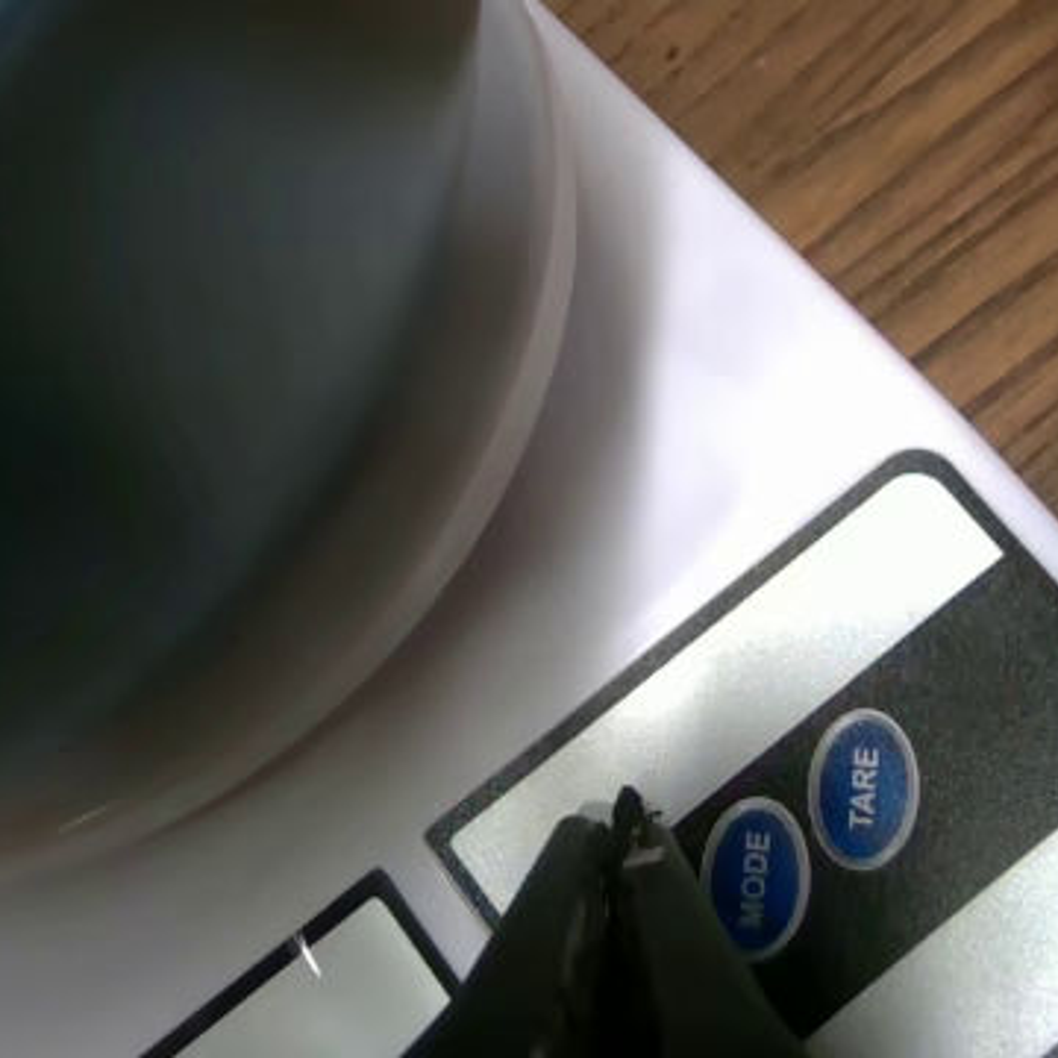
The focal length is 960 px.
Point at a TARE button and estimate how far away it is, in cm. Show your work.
Pixel: (862, 789)
Endpoints: (864, 709), (864, 868)
Span in pixels = 868 - 709 = 159 px
Real span ~ 1.6 cm
Depth = focal length * real span / span in pixels = 960 * 1.6 / 159 = 9.7 cm
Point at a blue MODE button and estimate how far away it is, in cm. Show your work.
Pixel: (756, 871)
Endpoints: (733, 807), (786, 941)
Span in pixels = sqrt((786 - 733)**2 + (941 - 807)**2) = 144 px
Real span ~ 1.4 cm
Depth = focal length * real span / span in pixels = 960 * 1.4 / 144 = 9.3 cm
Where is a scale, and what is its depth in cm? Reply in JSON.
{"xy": [777, 621], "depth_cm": 10.1}
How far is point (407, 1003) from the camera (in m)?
0.097
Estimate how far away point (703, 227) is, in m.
0.113
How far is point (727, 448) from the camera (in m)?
0.106
